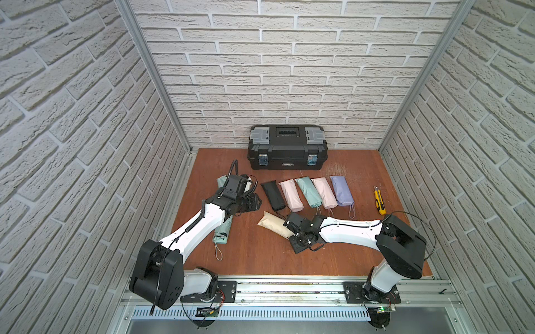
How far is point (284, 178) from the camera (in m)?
1.10
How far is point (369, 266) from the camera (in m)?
0.82
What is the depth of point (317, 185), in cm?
103.2
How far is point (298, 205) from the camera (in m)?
0.95
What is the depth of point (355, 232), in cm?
52.5
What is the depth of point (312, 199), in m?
0.99
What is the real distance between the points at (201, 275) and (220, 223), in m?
0.17
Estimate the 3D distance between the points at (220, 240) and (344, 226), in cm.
53.3
